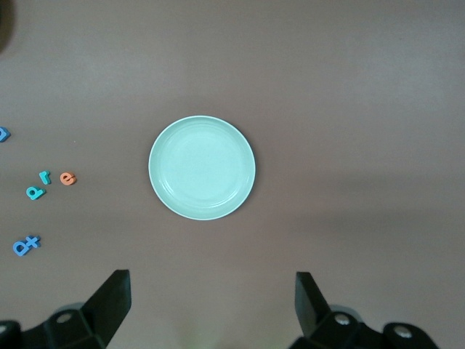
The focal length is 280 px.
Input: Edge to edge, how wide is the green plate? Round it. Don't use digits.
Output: twenty centimetres
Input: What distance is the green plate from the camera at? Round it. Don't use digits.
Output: fifty-four centimetres
